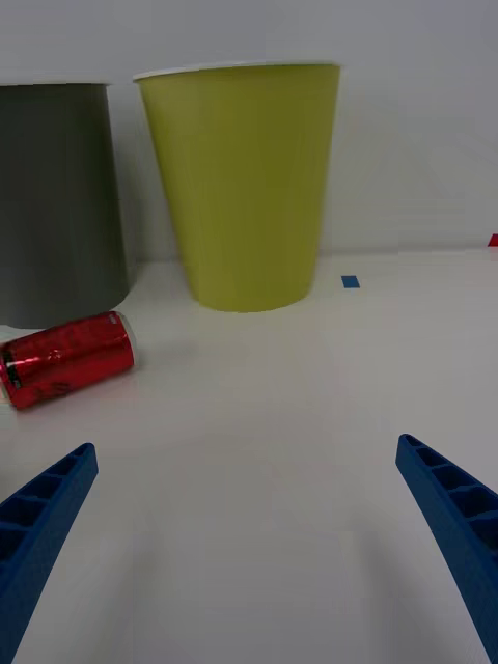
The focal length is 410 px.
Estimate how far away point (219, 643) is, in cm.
17.7
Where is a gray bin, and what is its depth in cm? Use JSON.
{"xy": [61, 236], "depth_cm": 40.0}
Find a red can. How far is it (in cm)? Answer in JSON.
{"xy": [59, 360], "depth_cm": 31.7}
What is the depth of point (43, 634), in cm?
18.5
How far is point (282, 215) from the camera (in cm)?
39.4
